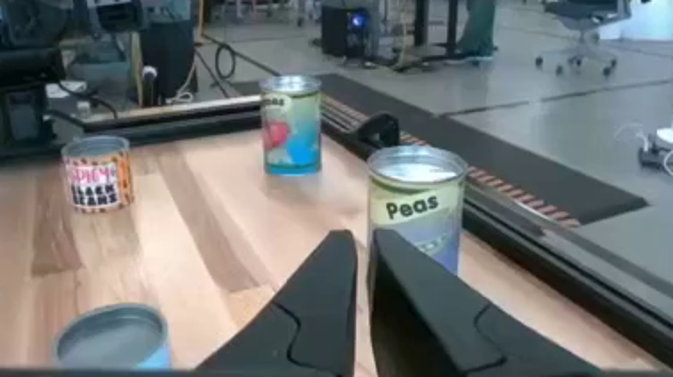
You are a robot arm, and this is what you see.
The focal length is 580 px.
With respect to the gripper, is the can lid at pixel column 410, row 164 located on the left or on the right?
Right
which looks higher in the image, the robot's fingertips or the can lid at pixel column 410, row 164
The can lid at pixel column 410, row 164
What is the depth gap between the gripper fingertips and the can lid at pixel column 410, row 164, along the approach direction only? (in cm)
About 27.5 centimeters
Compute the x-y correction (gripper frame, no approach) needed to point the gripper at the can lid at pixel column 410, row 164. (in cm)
Right: 5.6 centimeters, then down: 8.6 centimeters
